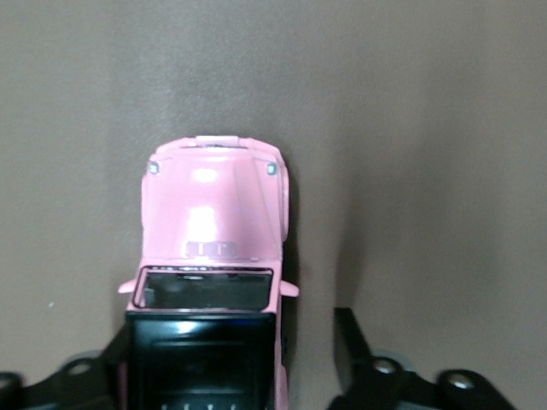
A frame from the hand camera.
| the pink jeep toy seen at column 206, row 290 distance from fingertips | 0.051 meters. |
